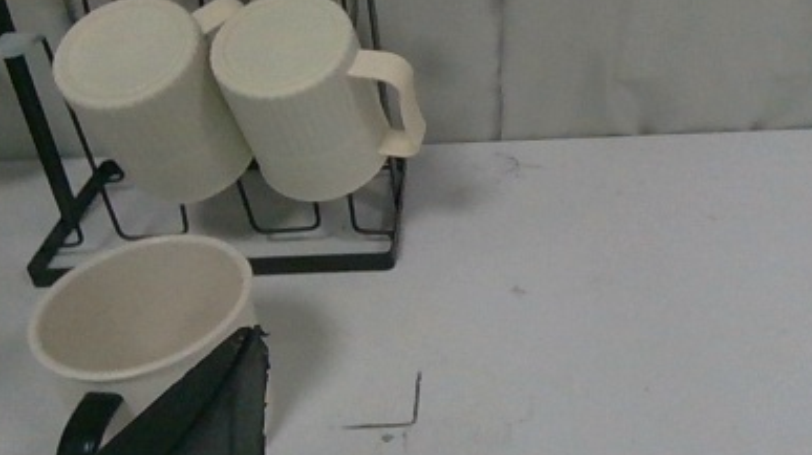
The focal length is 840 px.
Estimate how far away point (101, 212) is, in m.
0.549
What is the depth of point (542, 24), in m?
0.570
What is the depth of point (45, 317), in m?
0.356
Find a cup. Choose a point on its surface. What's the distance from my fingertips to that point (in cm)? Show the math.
Where the fingertips would meet: pixel (572, 331), depth ~ 10.0 cm
Cup: pixel (139, 311), depth ~ 40.9 cm
Ahead = object depth - fingertip depth = 40.9 - 10.0 = 30.9 cm
Right of the fingertips ~ -18.8 cm
Down from the fingertips ~ 6.0 cm
Total distance = sqrt(ahead**2 + right**2 + down**2) = sqrt(30.9**2 + (-18.8)**2 + 6.0**2) = 36.7 cm
